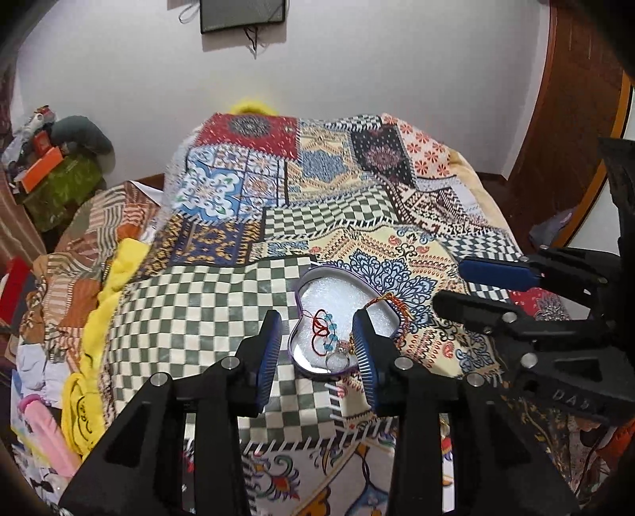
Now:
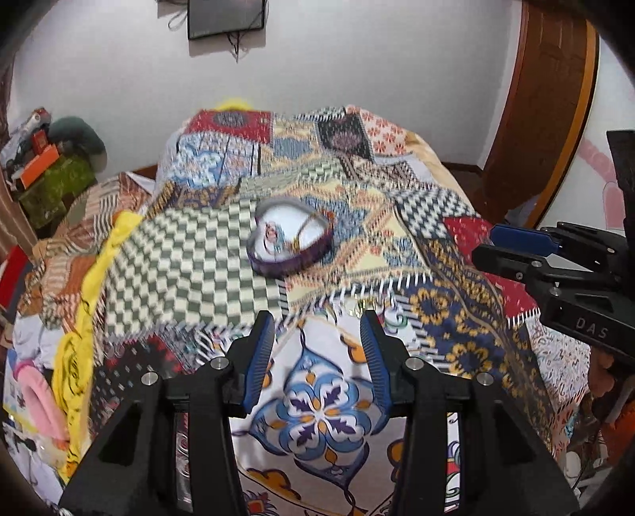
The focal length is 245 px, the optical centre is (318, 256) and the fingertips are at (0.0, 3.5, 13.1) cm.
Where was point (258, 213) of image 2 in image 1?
[299, 287]
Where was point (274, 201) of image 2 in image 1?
[319, 270]
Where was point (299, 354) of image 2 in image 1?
[361, 487]
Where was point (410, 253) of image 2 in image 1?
[480, 345]
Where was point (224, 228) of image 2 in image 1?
[252, 305]
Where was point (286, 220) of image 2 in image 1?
[338, 303]
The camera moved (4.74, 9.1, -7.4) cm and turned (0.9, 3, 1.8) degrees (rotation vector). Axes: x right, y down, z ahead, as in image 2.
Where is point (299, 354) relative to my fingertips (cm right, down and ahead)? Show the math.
Same point in image 1: (361, 487)
Lens distortion: too large to triangulate
Estimated depth ≈ 18.9 cm
Right of the camera ≈ -1.6 cm
Down from the camera ≈ 8.1 cm
From the fingertips = (right, down, depth) - fingertips = (-1.6, 8.1, 18.9) - (0.0, 3.5, 13.1) = (-1.6, 4.6, 5.8) cm
Between the fingers? no
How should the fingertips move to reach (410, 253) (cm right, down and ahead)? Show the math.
Same point in image 1: (480, 345)
Lens distortion: too large to triangulate
Estimated depth ≈ 27.9 cm
Right of the camera ≈ 11.0 cm
Down from the camera ≈ -0.3 cm
From the fingertips = (right, down, depth) - fingertips = (11.0, -0.3, 27.9) - (0.0, 3.5, 13.1) = (11.0, -3.8, 14.8) cm
Between the fingers? no
